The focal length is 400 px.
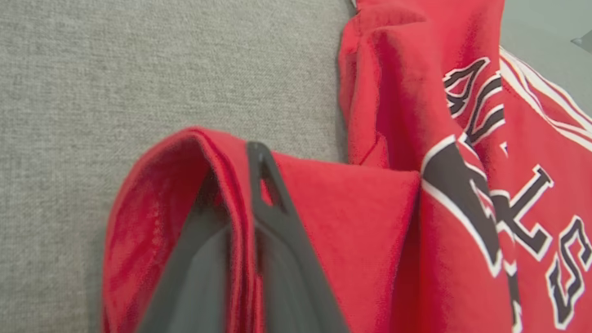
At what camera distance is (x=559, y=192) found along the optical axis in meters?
0.237

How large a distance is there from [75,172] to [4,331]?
44 mm

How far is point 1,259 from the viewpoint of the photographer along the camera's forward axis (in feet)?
0.285

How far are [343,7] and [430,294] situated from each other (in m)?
0.188

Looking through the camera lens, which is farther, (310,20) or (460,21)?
(460,21)

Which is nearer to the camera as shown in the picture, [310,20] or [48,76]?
[48,76]

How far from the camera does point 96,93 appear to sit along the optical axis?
0.123 meters

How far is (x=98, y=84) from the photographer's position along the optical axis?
126mm

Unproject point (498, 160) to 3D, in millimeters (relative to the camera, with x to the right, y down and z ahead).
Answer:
(94, -4, 203)

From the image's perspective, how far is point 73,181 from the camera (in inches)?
4.14

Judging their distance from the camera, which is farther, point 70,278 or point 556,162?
point 556,162

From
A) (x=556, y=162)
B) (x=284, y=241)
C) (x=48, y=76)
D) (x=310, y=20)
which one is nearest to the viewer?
(x=284, y=241)

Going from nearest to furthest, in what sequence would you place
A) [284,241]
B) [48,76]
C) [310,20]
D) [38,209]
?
[284,241] < [38,209] < [48,76] < [310,20]

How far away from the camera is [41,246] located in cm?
9.3

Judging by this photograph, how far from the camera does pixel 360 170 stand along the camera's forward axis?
13.5cm

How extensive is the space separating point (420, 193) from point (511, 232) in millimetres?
68

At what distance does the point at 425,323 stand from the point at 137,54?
0.132 metres

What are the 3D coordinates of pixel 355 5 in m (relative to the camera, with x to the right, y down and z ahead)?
(0.038, -0.102, 0.251)

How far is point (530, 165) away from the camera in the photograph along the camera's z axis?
233 mm

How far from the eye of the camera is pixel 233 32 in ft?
0.587

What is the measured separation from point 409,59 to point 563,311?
0.404ft

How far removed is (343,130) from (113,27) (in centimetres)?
10.5

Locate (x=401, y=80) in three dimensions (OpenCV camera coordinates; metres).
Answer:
(0.044, -0.037, 0.176)
